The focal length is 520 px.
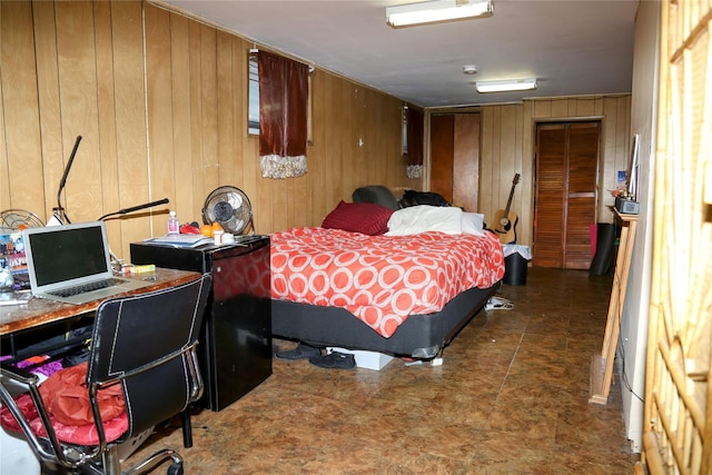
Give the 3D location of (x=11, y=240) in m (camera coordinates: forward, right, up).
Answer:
(2.11, -1.40, -0.01)

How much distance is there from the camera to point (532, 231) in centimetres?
710

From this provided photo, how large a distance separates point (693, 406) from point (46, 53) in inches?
115

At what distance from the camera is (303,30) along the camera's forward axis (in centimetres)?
364

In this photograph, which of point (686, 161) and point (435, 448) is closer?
point (686, 161)

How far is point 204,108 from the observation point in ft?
11.5

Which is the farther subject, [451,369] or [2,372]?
[451,369]

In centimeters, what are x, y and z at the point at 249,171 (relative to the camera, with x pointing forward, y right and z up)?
(395, -81, 50)

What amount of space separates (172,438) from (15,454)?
71 centimetres

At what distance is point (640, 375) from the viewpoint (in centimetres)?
233

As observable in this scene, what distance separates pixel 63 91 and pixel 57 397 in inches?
63.2

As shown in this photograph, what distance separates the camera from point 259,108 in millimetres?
3977

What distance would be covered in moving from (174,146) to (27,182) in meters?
0.97

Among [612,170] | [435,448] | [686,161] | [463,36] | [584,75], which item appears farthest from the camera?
[612,170]

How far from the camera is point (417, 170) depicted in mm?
7320

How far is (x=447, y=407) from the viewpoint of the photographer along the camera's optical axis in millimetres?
2787

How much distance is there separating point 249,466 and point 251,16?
2659 mm

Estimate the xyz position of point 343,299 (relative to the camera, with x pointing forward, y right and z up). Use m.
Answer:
(3.19, -0.08, -0.38)

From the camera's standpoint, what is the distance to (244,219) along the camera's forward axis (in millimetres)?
3215

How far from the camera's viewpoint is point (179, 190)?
3332mm

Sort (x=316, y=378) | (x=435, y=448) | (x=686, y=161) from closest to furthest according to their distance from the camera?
(x=686, y=161)
(x=435, y=448)
(x=316, y=378)

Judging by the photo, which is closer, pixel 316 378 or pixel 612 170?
pixel 316 378

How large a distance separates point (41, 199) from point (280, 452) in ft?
5.46
